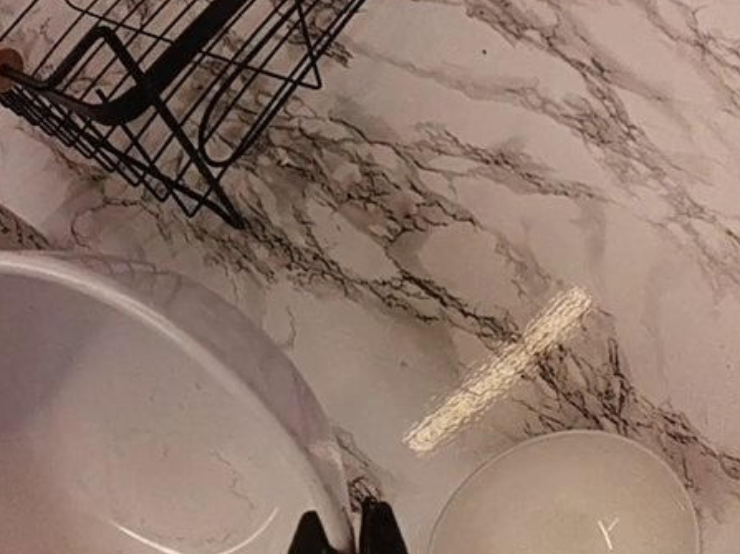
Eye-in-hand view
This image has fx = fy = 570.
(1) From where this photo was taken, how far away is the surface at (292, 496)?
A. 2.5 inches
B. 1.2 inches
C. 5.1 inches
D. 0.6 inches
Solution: C
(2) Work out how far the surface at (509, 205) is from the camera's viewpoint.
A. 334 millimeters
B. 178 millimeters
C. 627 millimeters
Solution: A
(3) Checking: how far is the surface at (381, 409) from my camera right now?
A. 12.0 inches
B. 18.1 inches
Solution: A
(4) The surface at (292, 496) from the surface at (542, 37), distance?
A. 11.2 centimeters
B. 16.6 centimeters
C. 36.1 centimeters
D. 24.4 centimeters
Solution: C
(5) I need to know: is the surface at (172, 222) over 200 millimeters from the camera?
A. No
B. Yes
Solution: B
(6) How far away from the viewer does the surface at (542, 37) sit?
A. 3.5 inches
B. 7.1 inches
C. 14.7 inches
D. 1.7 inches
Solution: C
